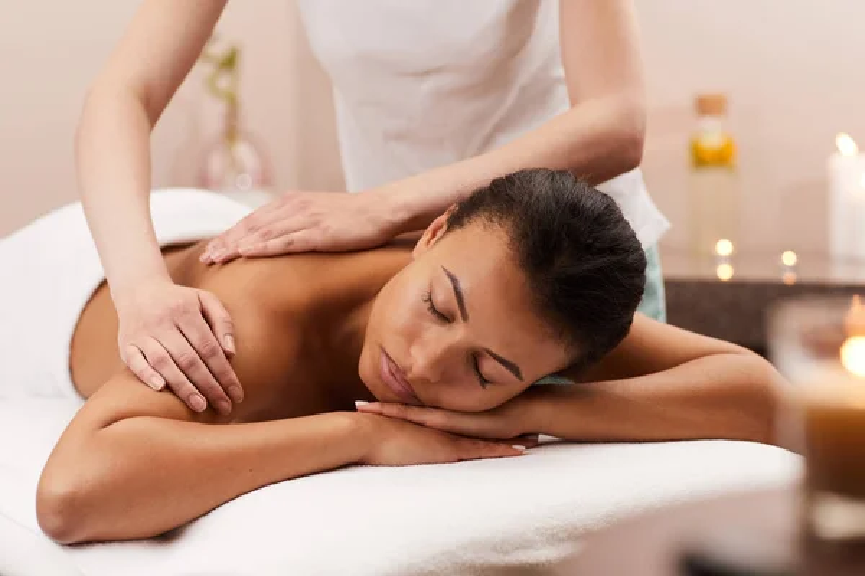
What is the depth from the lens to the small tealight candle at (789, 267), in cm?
285.4
